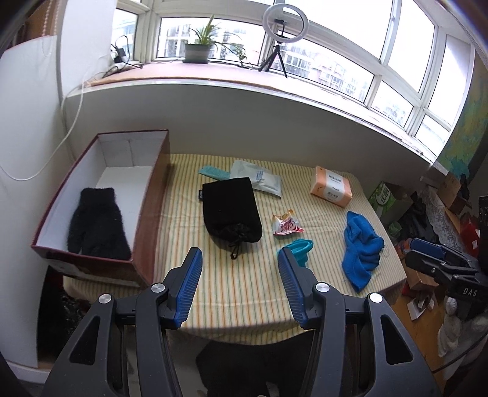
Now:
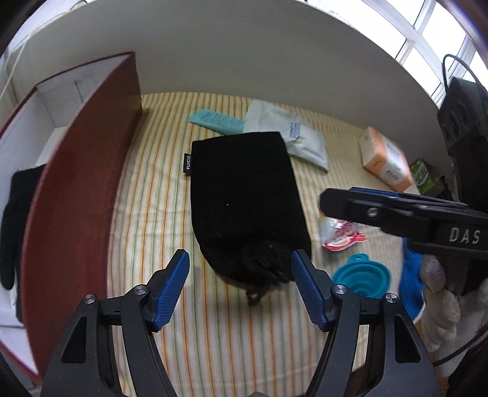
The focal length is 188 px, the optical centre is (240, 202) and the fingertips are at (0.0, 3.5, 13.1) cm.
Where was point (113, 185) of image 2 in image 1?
[159, 204]
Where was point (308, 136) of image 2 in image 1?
[267, 178]
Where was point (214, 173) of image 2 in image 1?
[214, 199]
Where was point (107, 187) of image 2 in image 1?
[155, 205]
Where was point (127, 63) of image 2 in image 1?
[166, 137]
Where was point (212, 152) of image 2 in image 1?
[213, 189]
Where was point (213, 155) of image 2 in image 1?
[214, 191]
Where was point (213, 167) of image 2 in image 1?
[214, 196]
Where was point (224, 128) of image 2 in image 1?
[219, 177]
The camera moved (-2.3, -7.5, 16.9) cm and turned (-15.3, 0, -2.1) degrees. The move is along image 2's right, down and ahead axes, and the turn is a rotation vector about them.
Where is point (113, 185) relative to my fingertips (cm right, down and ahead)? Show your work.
In image 1: (159, 204)
Lens distortion: too large to triangulate
Estimated depth ≈ 15.5 cm
Right of the camera ≈ -12.6 cm
Down from the camera ≈ -1.7 cm
From the fingertips = (right, down, depth) - fingertips = (-12.6, -1.7, 15.5) - (0.0, 3.5, 13.1) = (-12.6, -5.2, 2.4) cm
Is that point where the fingertips would close? no
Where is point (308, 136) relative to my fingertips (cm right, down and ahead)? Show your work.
In image 1: (267, 178)
Lens distortion: too large to triangulate
Estimated depth ≈ 22.7 cm
Right of the camera ≈ 9.0 cm
Down from the camera ≈ -8.8 cm
From the fingertips = (right, down, depth) - fingertips = (9.0, -8.8, 22.7) - (0.0, 3.5, 13.1) = (9.0, -12.3, 9.6) cm
Is that point where the fingertips would close? no
